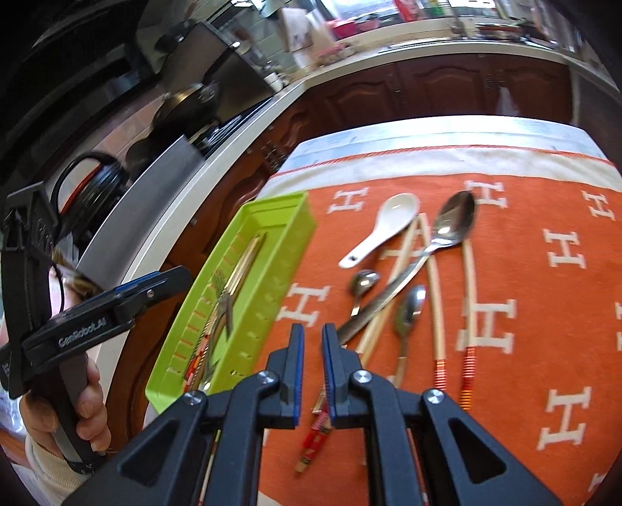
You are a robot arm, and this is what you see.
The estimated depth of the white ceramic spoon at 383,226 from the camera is 23.2 cm.
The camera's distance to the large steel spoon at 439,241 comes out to 19.3 cm.
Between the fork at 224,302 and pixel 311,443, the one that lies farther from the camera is the fork at 224,302.
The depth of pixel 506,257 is 15.7 cm.
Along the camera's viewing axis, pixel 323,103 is 77.0 cm out.
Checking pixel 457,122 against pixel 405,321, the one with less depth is pixel 405,321.
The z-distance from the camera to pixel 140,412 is 28.1 cm.
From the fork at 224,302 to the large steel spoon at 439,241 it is 25.1 cm.
